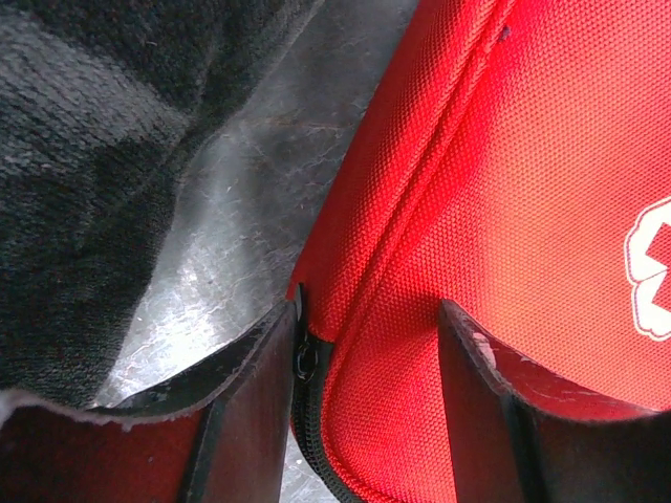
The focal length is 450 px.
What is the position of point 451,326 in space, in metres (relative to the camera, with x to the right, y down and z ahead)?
(0.030, 0.019, 0.114)

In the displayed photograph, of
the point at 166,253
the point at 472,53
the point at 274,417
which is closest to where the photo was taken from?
the point at 274,417

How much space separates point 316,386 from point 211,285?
0.098 meters

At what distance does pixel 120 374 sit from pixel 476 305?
167 millimetres

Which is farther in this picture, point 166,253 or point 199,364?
point 166,253

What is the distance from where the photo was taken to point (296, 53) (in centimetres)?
20.9

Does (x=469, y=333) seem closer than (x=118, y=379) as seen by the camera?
Yes

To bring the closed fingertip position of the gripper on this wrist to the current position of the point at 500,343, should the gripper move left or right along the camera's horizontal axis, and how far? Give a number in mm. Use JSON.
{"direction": "right", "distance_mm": 27}

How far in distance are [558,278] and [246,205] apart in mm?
138

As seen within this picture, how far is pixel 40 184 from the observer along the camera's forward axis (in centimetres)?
9.1

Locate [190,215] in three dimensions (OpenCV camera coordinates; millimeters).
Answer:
(-65, -16, 211)

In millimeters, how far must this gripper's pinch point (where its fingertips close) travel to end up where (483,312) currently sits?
39

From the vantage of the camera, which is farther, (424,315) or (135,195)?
(424,315)

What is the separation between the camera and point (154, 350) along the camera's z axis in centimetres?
21.9

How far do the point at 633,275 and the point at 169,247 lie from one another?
0.194 m

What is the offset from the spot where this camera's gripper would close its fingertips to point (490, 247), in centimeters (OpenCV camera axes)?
(4.1, -2.0, -0.2)

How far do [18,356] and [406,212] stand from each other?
0.106 metres

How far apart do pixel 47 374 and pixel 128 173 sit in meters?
0.059

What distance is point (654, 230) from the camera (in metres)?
0.157

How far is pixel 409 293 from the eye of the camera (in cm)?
14.2

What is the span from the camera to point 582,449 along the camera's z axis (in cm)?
4.5

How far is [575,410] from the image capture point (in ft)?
0.196

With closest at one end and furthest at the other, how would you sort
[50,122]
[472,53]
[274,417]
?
[50,122] → [274,417] → [472,53]

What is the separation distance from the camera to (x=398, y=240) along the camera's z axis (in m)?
0.139

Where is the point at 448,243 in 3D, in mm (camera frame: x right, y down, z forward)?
(36, -2, 143)

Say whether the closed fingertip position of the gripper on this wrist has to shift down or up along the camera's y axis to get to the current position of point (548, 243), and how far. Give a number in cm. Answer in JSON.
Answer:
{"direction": "up", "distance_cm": 2.2}

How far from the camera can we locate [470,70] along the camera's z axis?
0.134m
